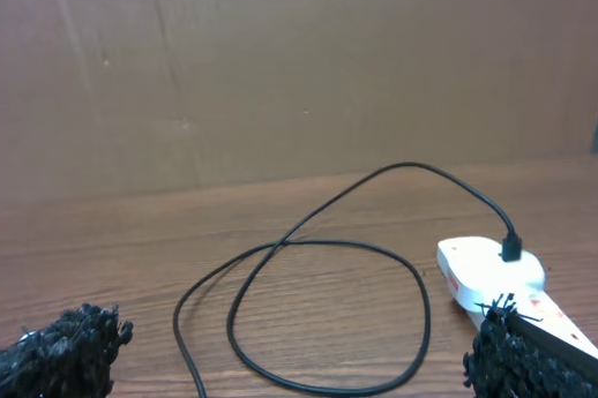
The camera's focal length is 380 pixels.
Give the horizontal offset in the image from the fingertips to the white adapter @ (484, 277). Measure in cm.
Something like 14.4 centimeters to the right.
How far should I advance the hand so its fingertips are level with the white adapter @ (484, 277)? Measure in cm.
16.8 centimeters ahead.
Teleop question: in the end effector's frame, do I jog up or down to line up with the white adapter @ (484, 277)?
It's down in the gripper's frame.
